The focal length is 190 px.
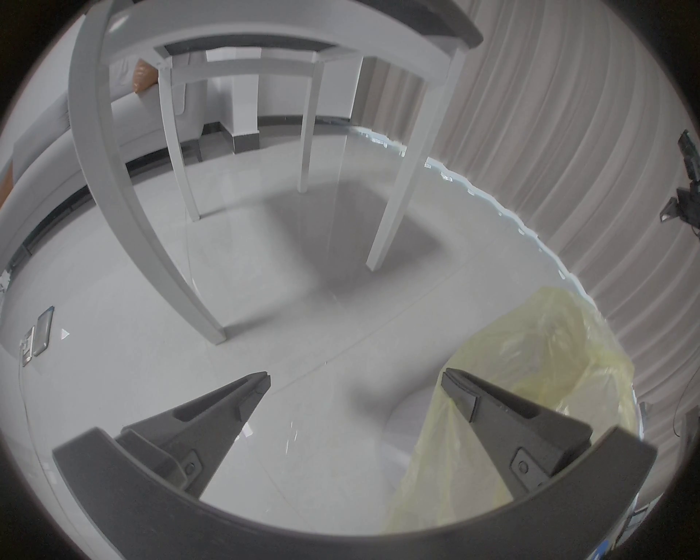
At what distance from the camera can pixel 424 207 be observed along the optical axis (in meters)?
0.687

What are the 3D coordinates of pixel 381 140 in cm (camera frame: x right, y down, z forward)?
(27.8, -124.8, 143.0)

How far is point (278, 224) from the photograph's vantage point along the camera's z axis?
45.6 centimetres

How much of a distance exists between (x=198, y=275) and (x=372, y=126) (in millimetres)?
1891

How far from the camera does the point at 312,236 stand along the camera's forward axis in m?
0.452

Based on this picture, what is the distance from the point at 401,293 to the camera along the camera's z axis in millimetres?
396

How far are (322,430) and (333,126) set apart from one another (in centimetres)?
214.0

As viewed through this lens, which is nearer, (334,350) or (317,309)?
(334,350)

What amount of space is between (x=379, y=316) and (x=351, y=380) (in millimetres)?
130

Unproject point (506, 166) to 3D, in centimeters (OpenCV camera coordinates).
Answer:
(96.6, -70.8, 84.0)

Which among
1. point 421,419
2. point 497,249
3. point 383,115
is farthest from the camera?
point 383,115

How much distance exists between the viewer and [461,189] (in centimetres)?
101.9

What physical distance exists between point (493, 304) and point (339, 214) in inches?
19.72

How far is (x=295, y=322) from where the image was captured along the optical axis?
0.312 m

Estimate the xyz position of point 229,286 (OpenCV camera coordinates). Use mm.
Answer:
(-231, 10, 324)

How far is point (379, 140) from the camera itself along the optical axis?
140.1 centimetres

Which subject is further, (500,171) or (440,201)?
(500,171)

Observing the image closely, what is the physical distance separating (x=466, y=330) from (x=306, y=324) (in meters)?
0.334

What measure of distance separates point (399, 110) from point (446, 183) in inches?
31.88

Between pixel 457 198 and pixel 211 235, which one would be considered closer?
pixel 211 235

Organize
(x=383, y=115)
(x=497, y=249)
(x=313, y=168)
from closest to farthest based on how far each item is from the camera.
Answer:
(x=497, y=249), (x=313, y=168), (x=383, y=115)

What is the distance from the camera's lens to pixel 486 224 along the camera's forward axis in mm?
757

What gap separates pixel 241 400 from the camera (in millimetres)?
65
